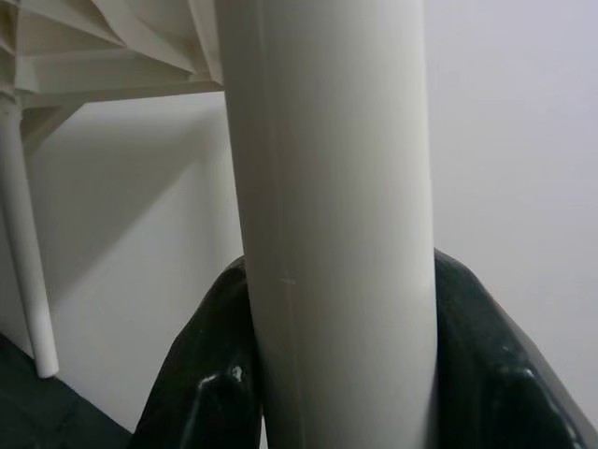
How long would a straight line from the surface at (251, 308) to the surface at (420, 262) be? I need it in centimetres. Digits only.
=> 3.0
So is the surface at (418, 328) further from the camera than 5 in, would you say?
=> nope
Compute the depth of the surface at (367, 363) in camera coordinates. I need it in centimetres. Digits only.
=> 6.0
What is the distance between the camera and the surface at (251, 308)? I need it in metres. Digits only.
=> 0.068
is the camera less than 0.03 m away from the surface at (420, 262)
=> nope
